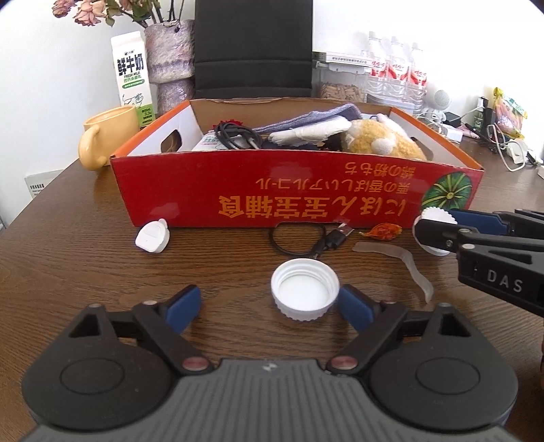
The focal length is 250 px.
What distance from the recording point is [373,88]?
52.0cm

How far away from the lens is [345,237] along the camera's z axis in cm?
19.9

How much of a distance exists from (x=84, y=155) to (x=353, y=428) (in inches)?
15.38

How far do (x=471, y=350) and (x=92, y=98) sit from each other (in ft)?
3.034

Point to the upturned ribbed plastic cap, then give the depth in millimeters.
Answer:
(305, 293), 151 millimeters

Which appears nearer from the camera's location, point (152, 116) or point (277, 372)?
point (277, 372)

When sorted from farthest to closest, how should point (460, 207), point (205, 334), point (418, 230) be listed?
point (460, 207) > point (418, 230) > point (205, 334)

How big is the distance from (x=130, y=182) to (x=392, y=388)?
0.680 ft

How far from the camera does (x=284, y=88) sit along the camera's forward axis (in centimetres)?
48.6

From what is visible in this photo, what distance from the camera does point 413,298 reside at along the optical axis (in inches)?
6.16

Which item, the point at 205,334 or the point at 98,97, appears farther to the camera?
the point at 98,97

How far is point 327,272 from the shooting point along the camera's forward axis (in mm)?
158

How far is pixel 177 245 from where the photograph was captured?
20.0cm

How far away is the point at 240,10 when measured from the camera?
0.380 m

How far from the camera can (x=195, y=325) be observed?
145 millimetres

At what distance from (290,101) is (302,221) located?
0.230 metres

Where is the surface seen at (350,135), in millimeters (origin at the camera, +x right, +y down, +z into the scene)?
(77, -89, 226)

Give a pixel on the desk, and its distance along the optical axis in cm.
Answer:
(84, 265), 17.9 cm

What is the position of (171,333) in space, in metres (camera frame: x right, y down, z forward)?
(-0.032, 0.035, 0.073)
